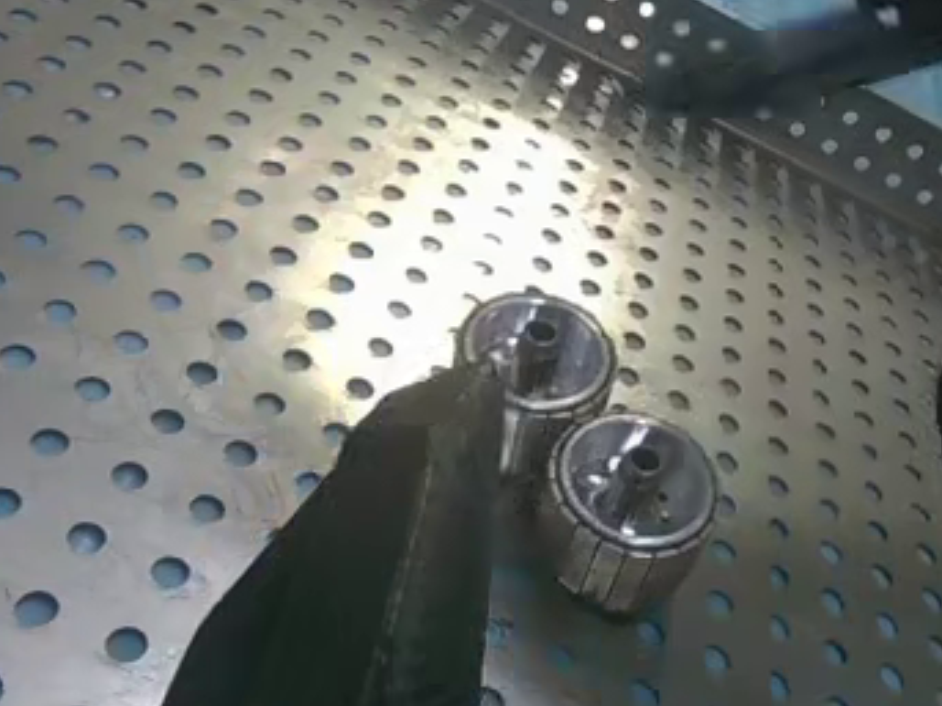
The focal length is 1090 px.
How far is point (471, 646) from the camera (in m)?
0.086
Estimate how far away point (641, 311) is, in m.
0.305
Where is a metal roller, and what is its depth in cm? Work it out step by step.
Pixel: (630, 501)
Edge pixels: (580, 595), (666, 423)
Span in the image = √((666 − 580)² + (595 − 423)²) = 192 px
True span ≈ 3.9 cm
Depth = focal length × true span ÷ span in the image = 1090 × 3.9 ÷ 192 = 22.1 cm
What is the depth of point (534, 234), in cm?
30.5
